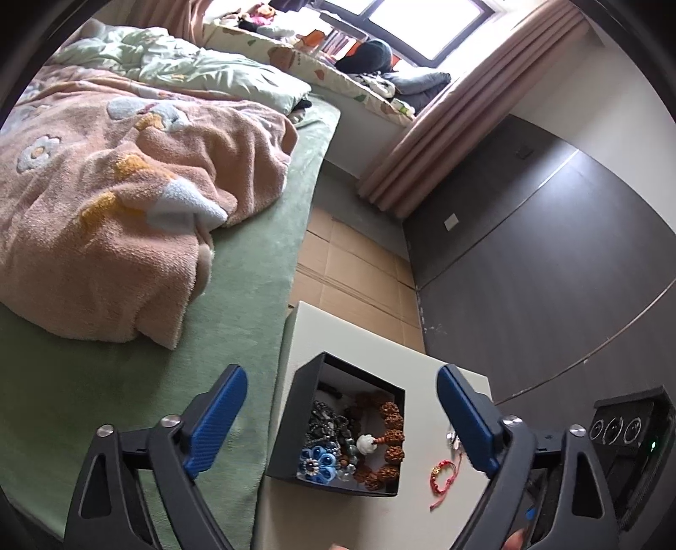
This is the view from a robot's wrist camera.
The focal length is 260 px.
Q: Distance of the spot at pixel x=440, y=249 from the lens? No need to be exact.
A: 135 centimetres
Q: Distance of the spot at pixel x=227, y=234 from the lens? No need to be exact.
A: 31 centimetres
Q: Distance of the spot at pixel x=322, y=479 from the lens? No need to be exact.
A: 18 centimetres
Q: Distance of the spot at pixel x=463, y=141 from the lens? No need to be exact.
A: 125 centimetres
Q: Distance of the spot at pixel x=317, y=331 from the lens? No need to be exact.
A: 31 centimetres
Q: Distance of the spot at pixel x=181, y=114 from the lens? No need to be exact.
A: 25 centimetres
